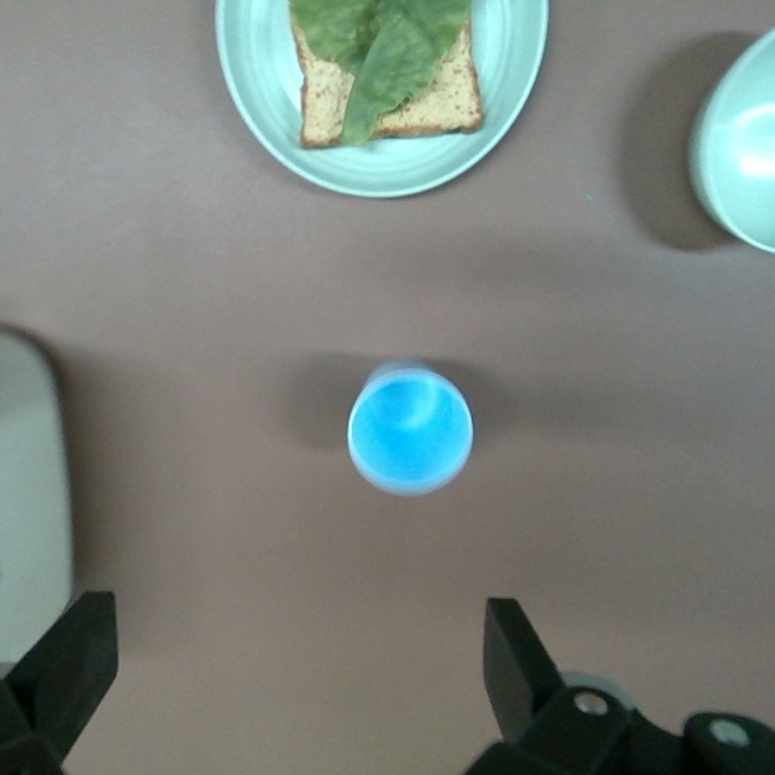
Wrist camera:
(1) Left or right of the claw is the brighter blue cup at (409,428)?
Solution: right
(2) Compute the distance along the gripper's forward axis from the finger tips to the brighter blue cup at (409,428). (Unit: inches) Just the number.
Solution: 12.0
